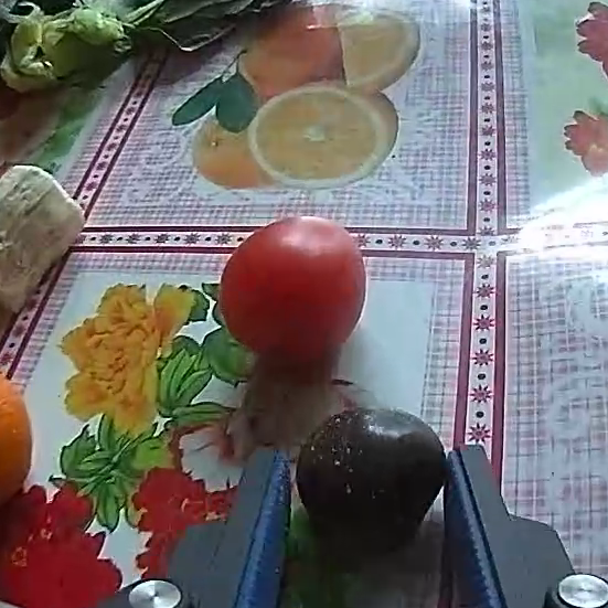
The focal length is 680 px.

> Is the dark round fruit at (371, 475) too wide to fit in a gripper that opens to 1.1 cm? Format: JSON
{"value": true}
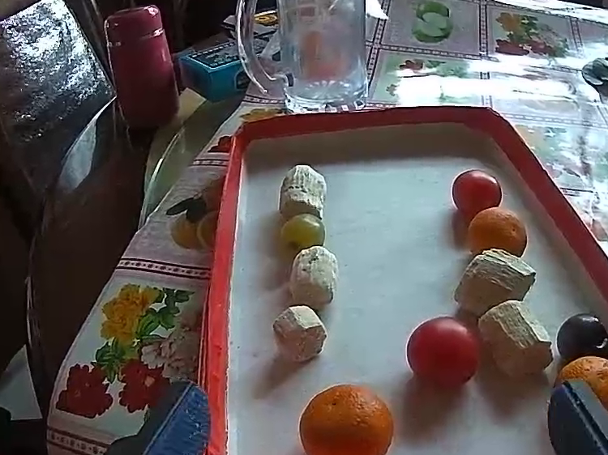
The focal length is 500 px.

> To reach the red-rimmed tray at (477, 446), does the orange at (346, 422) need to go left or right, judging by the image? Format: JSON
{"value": "right"}
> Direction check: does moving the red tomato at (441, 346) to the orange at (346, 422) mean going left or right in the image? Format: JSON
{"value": "left"}
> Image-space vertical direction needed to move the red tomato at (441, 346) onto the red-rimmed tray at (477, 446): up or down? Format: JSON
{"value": "down"}
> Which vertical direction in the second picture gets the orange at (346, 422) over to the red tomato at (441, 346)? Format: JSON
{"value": "up"}
